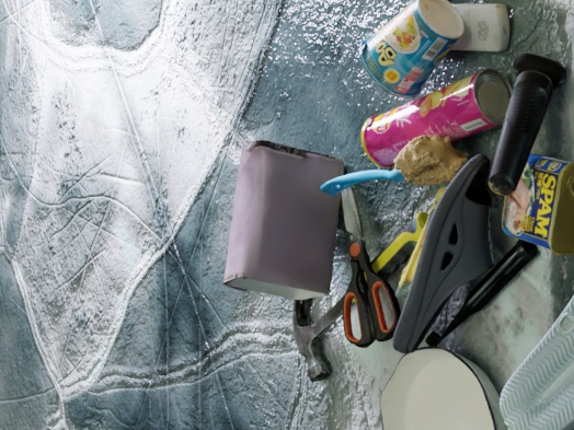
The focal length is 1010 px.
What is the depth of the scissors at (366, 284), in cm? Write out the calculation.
Edges: (351, 187), (351, 343)
Real size across the view: about 20.5 cm
Size in the image = 343 - 187 = 156 px
Depth = focal length * real size / size in the image = 1010 * 20.5 / 156 = 132.7 cm
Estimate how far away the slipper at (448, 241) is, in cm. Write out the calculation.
Edges: (485, 155), (401, 353)
Real size across the view: about 25.5 cm
Size in the image = sqrt((485 - 401)^2 + (353 - 155)^2) = 215 px
Depth = focal length * real size / size in the image = 1010 * 25.5 / 215 = 119.8 cm
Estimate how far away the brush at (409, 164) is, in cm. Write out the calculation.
Edges: (323, 183), (458, 171)
Real size across the view: about 17.2 cm
Size in the image = sqrt((458 - 323)^2 + (183 - 171)^2) = 136 px
Depth = focal length * real size / size in the image = 1010 * 17.2 / 136 = 127.7 cm
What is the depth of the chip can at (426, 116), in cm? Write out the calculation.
Edges: (364, 151), (511, 88)
Real size across the view: about 19.8 cm
Size in the image = sqrt((511 - 364)^2 + (151 - 88)^2) = 160 px
Depth = focal length * real size / size in the image = 1010 * 19.8 / 160 = 125.0 cm
